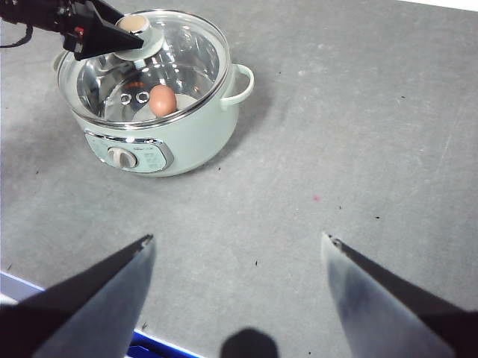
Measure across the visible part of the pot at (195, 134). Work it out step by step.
Actual size ~ 24.6 cm
Edge pixels: (86, 140), (225, 36)
Size in the image = sqrt((225 - 86)**2 + (140 - 36)**2) = 174 px
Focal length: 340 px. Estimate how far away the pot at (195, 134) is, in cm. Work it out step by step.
Distance = focal length * actual size / size in the image = 340 * 24.6 / 174 = 48.1 cm
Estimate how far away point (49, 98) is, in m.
0.63
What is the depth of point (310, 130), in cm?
56.3
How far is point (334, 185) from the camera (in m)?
0.51
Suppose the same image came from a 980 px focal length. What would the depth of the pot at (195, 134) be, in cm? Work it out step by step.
Distance = focal length * actual size / size in the image = 980 * 24.6 / 174 = 138.6 cm
